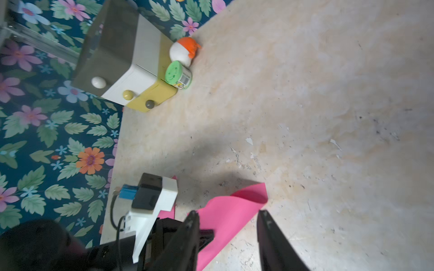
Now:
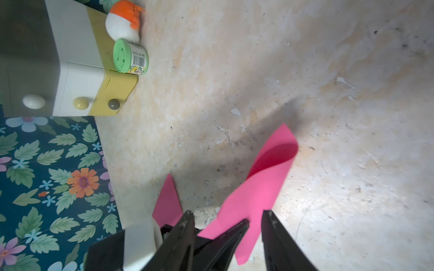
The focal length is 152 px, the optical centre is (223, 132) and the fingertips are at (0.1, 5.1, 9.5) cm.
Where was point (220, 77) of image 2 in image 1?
[244, 111]
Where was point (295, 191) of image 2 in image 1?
[282, 219]
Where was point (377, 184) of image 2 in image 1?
[348, 229]
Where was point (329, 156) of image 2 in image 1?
[314, 197]
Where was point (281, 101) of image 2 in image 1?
[287, 144]
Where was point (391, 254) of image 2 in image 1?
out of view
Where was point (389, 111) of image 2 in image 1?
[363, 174]
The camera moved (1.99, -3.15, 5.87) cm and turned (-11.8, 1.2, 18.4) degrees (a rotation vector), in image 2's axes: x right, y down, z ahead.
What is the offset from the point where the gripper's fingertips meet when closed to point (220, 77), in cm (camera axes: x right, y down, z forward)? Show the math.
Match in image 1: (244, 111)
Lens distortion: small
Corrected for the turn = (244, 111) rotated by (11.8, -1.2, -18.4) degrees = (229, 73)
Shift in x = 229 − 220 = 9 px, too small to triangulate
Estimated depth ≈ 26.3 cm
Right of the camera ≈ -0.6 cm
Down from the camera ≈ -8.9 cm
From the fingertips = (right, down, depth) − fingertips = (-0.6, -8.9, 26.3) − (0.1, 5.1, 9.5) = (-0.7, -14.0, 16.8) cm
Is that point where the fingertips would close? no
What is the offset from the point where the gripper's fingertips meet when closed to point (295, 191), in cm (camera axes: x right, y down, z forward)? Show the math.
Match in image 1: (282, 219)
Lens distortion: small
Corrected for the turn = (282, 219) rotated by (11.8, -1.2, -18.4) degrees = (292, 161)
Shift in y = 161 − 191 = -30 px
Pixels from centre = 161 − 132 = 29 px
Depth = (focal length × move down − pixels from centre × move ahead) ÷ shift = (152 × (-3.15) − 29 × 5.87) ÷ (-30) = (-478.8 − 170.23) ÷ (-30) = -649.03 ÷ (-30) = 21.6 cm
Right of the camera ≈ 10.1 cm
Down from the camera ≈ 7.8 cm
From the fingertips = (right, down, depth) − fingertips = (10.1, 7.8, 21.6) − (0.1, 5.1, 9.5) = (10.0, 2.7, 12.1) cm
Is that point where the fingertips would close? no
